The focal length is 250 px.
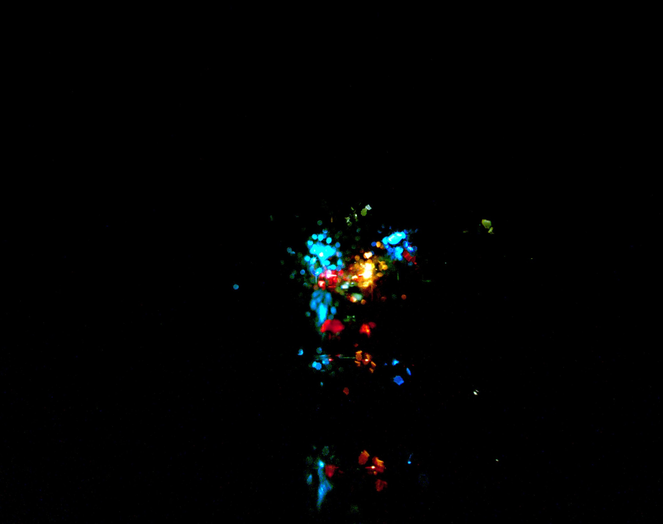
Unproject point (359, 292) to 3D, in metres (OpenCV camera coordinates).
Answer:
(0.85, 1.18, 9.17)

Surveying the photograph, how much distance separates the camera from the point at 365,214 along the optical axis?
136ft

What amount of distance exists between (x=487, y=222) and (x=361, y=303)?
4.71 m

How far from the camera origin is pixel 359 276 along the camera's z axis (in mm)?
9240

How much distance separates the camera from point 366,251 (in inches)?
1621

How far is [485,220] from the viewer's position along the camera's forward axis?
6452 mm

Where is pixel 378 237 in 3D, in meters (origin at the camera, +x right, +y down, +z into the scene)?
(6.95, -3.67, 40.60)

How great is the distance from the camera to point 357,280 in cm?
917

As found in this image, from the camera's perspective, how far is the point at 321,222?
139 ft

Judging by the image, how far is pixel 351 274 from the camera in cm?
927

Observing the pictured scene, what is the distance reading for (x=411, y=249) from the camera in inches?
1839

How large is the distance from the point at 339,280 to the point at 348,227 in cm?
3297

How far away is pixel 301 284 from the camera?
17.8m

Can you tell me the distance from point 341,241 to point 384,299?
108 feet

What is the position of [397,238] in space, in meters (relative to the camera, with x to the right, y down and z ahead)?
(9.88, -3.61, 40.24)
